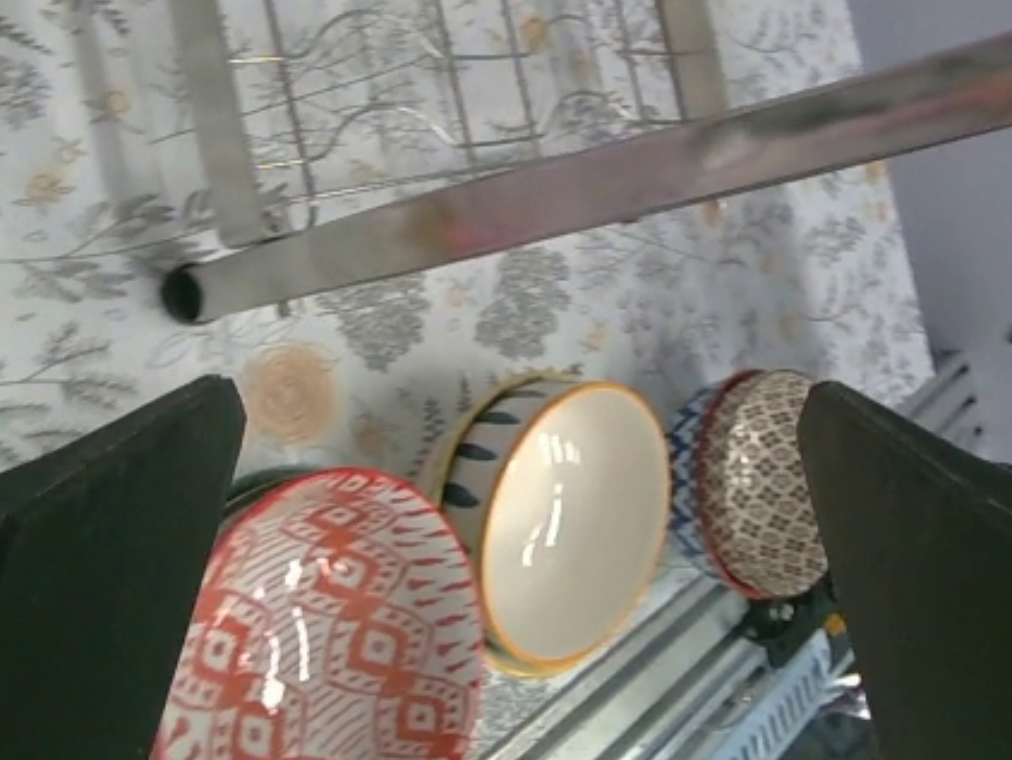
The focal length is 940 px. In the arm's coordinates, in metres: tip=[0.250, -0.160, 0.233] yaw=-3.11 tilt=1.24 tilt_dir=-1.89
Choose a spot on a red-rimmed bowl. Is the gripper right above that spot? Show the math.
Red-rimmed bowl: at (329, 665)
Spot straight below the gripper: (32, 409)
Offset right in the picture ≈ 0.087 m
Offset up in the picture ≈ -0.084 m
Picture right, in the arm's axes = (cos(yaw), sin(yaw)) = (cos(-3.11), sin(-3.11)) = (-1.000, -0.032)
Picture up, in the arm's axes = (-sin(yaw), cos(yaw)) = (0.032, -1.000)
Move = offset right × picture right + offset up × picture up = 0.087 × (-1.000, -0.032) + (-0.084) × (0.032, -1.000) = (-0.090, 0.081) m
New position = tip + move = (0.250, -0.160) + (-0.090, 0.081) = (0.160, -0.079) m
Length of the move = √((-0.090)² + 0.081²) = 0.121 m
Lined up (within 0.02 m)? 0.121 ≥ 0.02, so no
